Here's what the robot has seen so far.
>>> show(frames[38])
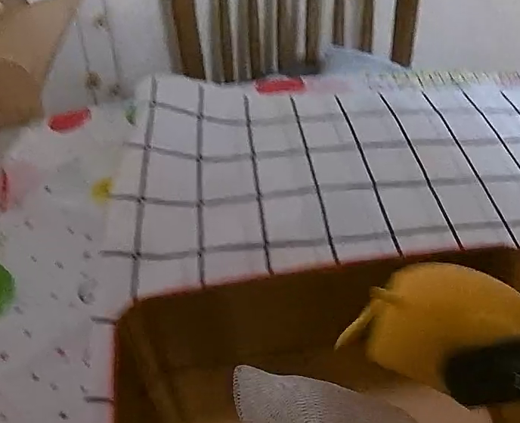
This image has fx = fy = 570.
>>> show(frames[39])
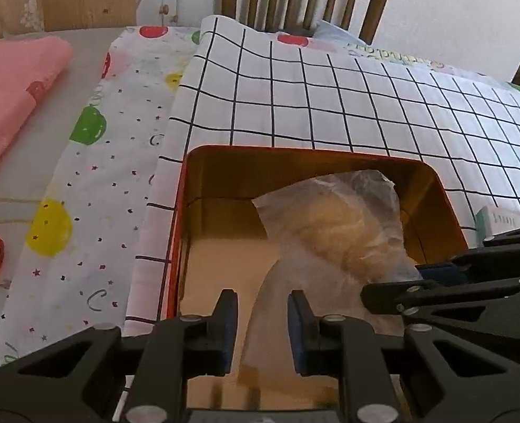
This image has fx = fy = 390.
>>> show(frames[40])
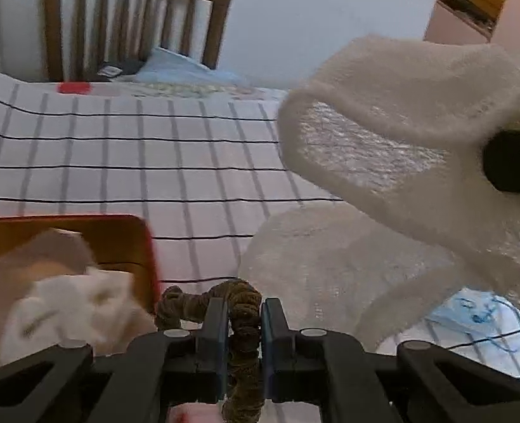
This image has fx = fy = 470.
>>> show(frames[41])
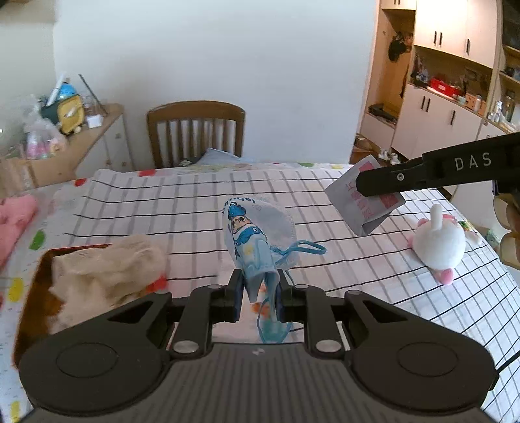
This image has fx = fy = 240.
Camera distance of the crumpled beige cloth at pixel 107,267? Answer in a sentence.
The scene depth at the crumpled beige cloth at pixel 107,267 is 21.3cm.
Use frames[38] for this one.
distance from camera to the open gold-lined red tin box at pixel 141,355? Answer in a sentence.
By my estimate, the open gold-lined red tin box at pixel 141,355 is 23.0cm from the camera.
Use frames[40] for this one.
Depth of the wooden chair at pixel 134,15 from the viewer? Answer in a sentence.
The wooden chair at pixel 134,15 appears at a camera distance of 107.4cm.
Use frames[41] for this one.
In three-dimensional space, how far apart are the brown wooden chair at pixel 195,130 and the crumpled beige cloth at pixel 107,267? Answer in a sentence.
A straight line from the brown wooden chair at pixel 195,130 to the crumpled beige cloth at pixel 107,267 would be 98.6cm long.
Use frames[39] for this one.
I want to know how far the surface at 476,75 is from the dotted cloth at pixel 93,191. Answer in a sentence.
As the crow flies, the surface at 476,75 to the dotted cloth at pixel 93,191 is 55.8cm.
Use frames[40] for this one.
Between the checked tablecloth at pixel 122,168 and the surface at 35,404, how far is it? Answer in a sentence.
Between the surface at 35,404 and the checked tablecloth at pixel 122,168, the distance is 40.7cm.
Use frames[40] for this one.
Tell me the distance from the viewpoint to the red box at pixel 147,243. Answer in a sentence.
Measured from the camera, the red box at pixel 147,243 is 31.9cm away.
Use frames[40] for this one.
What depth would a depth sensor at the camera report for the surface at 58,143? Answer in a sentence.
Looking through the camera, the surface at 58,143 is about 46.0cm away.
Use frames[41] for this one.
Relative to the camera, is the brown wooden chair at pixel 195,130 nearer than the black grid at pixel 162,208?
nope
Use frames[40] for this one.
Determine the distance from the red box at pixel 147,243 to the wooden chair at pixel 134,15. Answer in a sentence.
As the crow flies, the red box at pixel 147,243 to the wooden chair at pixel 134,15 is 93.7cm.
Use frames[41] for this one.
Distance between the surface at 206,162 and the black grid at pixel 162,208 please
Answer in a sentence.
The black grid at pixel 162,208 lies at a distance from the surface at 206,162 of about 56.1cm.
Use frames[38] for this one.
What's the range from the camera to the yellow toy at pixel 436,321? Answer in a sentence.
By my estimate, the yellow toy at pixel 436,321 is 16.4cm from the camera.
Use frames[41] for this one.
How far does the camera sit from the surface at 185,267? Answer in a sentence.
The surface at 185,267 appears at a camera distance of 33.1cm.
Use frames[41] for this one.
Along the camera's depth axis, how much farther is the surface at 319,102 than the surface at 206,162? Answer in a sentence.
The depth offset of the surface at 319,102 relative to the surface at 206,162 is 21.3cm.
